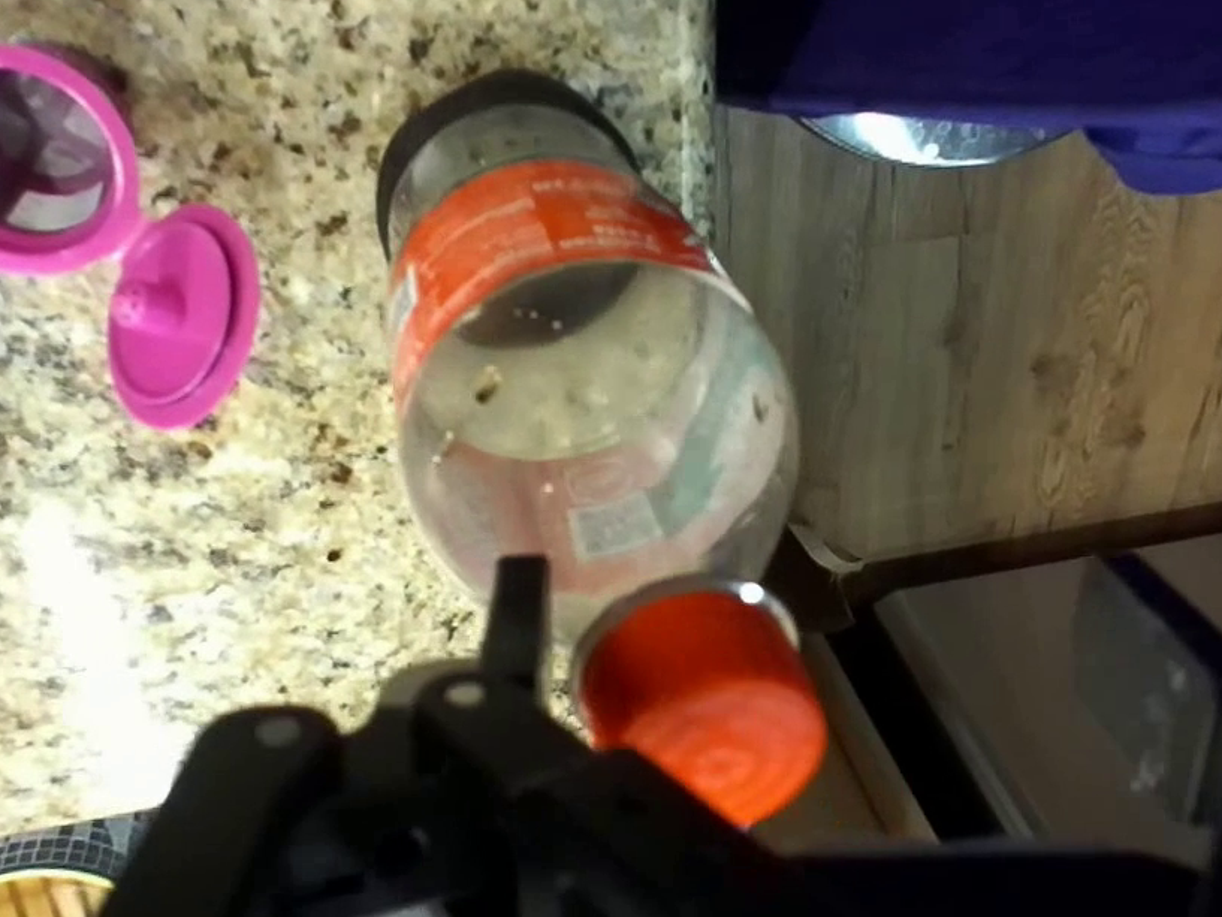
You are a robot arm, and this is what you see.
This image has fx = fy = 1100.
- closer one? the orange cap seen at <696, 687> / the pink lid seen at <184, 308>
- The orange cap
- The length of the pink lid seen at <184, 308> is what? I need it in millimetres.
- Roughly 52 mm
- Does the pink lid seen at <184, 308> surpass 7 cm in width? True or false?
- False
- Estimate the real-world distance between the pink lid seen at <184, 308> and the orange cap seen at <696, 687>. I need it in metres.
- Roughly 0.165 m
